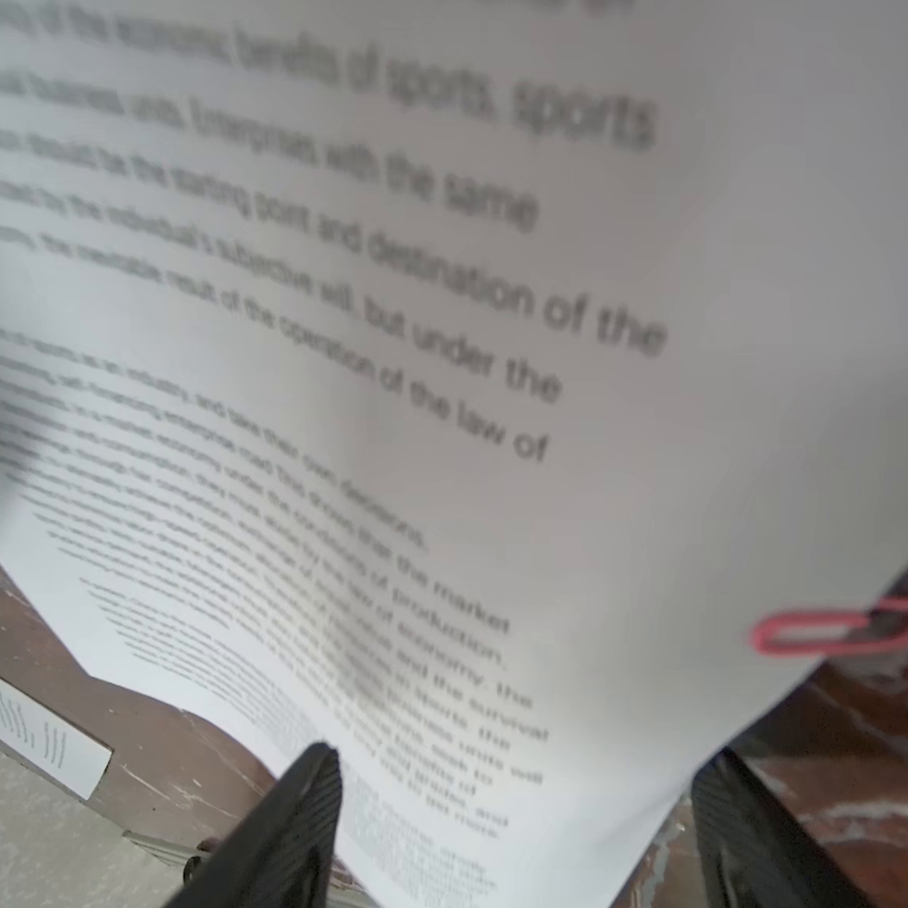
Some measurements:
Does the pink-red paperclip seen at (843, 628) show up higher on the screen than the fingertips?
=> Yep.
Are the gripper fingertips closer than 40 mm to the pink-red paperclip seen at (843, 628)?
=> Nope.
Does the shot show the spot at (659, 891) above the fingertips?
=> Nope.
